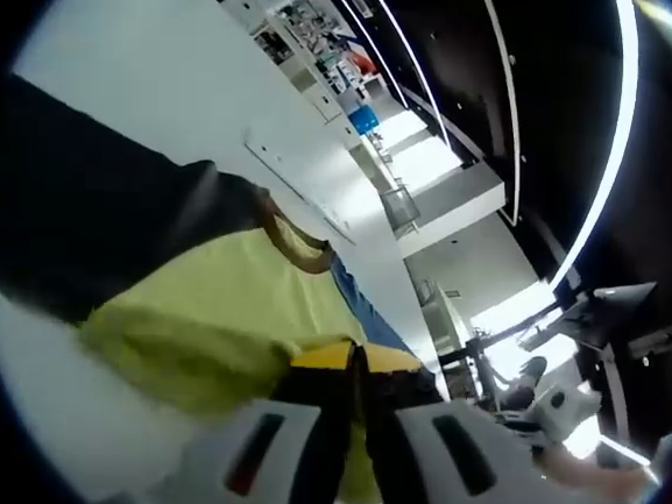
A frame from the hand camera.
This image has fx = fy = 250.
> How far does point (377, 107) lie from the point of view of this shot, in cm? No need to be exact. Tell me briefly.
From the viewpoint of this photo, point (377, 107) is 650 centimeters away.
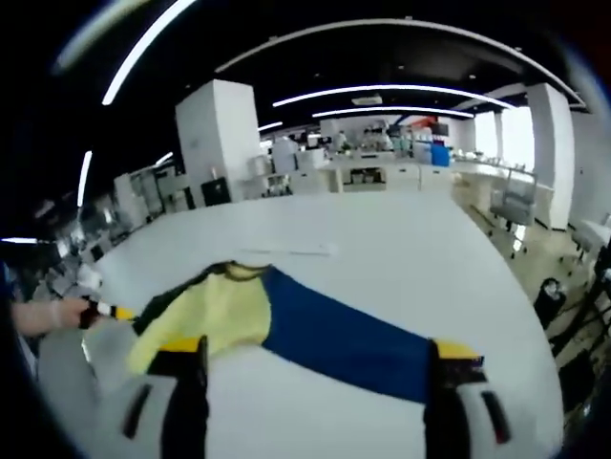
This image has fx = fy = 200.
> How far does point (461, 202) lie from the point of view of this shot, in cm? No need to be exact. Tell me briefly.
From the viewpoint of this photo, point (461, 202) is 290 centimeters away.
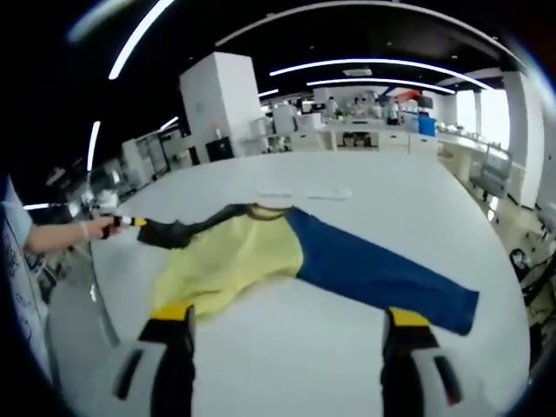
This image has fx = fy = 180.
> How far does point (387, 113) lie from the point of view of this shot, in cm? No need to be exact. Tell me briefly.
From the viewpoint of this photo, point (387, 113) is 431 centimeters away.
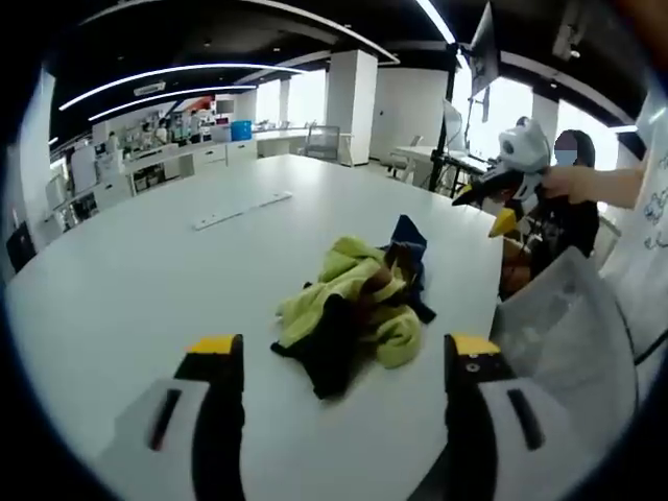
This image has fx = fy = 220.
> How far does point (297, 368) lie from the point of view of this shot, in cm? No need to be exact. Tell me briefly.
From the viewpoint of this photo, point (297, 368) is 20 centimeters away.
